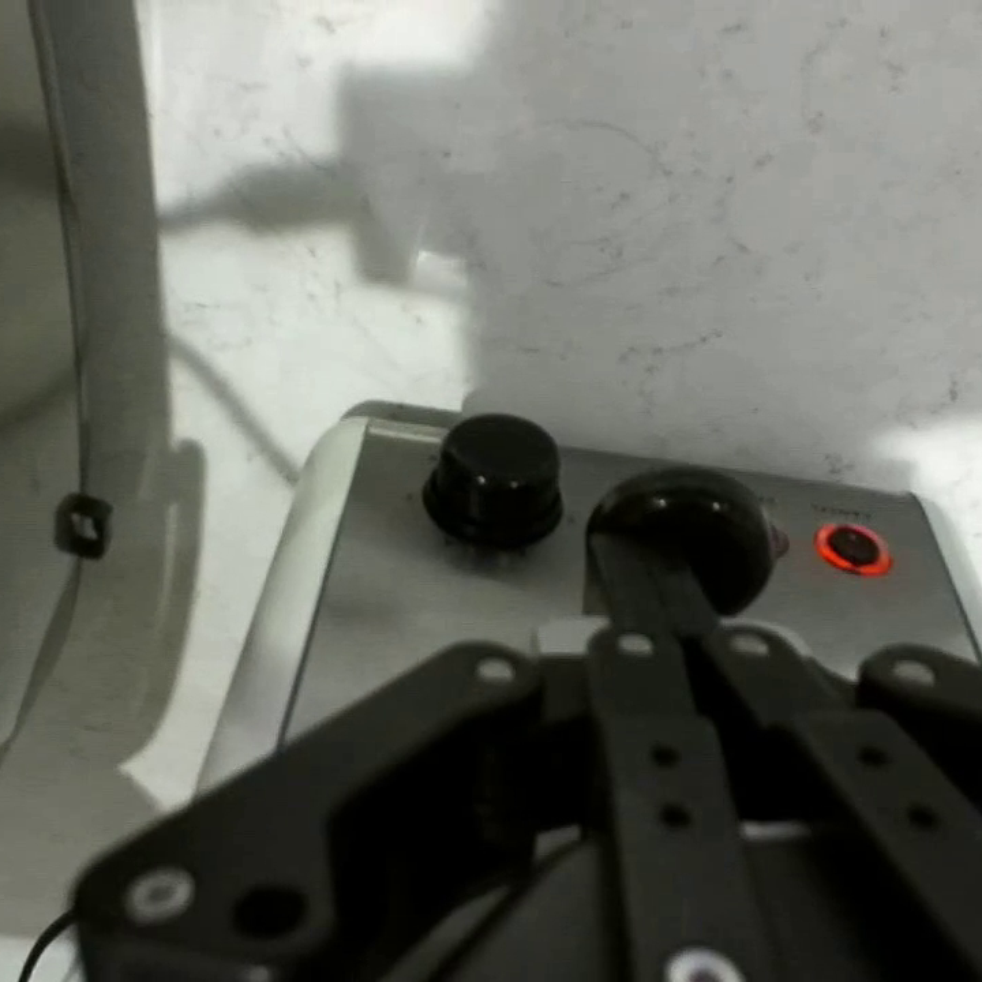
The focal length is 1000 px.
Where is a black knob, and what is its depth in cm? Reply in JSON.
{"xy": [497, 479], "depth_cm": 20.0}
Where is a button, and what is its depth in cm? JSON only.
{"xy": [854, 548], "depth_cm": 21.5}
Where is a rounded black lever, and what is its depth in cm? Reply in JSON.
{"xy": [722, 517], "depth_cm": 16.6}
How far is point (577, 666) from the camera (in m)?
0.131
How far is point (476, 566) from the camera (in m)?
0.202
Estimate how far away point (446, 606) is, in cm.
19.4
